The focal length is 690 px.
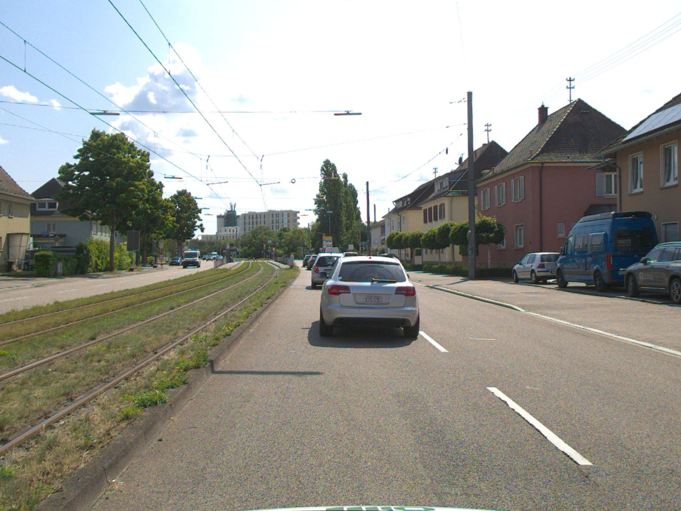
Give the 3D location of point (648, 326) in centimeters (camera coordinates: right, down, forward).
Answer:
(653, 144, 1456)

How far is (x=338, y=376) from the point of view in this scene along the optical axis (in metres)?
8.63

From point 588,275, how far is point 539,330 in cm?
1353

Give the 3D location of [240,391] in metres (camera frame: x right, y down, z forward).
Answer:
(-1.11, 1.44, 7.68)

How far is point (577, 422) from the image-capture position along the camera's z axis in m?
6.36

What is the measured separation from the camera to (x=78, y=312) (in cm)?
1860

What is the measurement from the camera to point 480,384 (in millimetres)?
8218

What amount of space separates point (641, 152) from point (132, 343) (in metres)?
23.8

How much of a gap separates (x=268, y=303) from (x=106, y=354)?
887 centimetres

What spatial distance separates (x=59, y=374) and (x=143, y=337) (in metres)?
3.64

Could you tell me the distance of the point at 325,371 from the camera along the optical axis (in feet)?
29.6

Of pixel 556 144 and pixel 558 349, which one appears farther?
pixel 556 144

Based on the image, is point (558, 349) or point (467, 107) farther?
point (467, 107)

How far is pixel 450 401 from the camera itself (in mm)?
7283

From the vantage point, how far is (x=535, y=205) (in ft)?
137

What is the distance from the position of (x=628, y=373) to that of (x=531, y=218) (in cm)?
3406

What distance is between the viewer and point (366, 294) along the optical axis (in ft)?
38.4

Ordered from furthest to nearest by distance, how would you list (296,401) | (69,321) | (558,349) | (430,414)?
(69,321), (558,349), (296,401), (430,414)

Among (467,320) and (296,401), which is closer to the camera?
(296,401)

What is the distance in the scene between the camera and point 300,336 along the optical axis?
41.9 ft

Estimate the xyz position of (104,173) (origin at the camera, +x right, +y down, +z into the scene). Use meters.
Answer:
(-21.41, -7.05, 62.51)

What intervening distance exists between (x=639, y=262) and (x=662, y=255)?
3.93 ft

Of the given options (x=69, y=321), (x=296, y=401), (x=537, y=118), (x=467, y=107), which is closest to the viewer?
(x=296, y=401)
